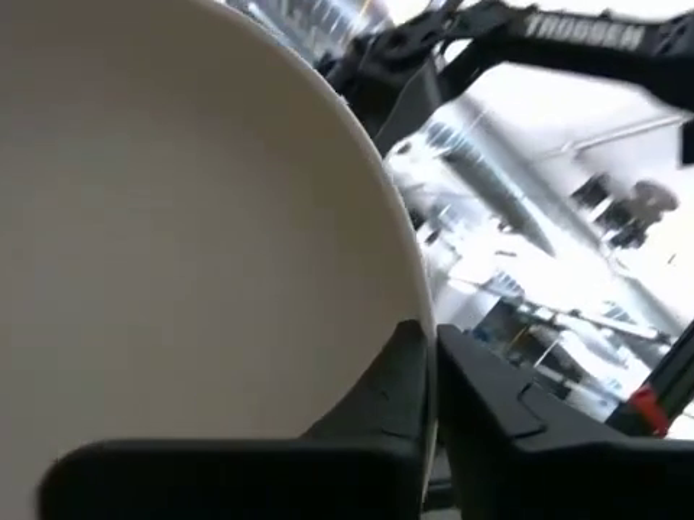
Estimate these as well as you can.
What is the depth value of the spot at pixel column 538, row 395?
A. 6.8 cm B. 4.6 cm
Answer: A
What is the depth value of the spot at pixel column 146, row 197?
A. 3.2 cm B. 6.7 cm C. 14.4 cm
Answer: C
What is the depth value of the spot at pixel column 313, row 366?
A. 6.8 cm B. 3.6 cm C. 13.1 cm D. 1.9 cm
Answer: C
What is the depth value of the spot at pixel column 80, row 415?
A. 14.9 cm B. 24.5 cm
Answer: A
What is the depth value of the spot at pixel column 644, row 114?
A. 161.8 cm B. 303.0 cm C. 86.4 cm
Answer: B
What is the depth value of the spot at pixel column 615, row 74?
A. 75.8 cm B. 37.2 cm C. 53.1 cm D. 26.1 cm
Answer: B
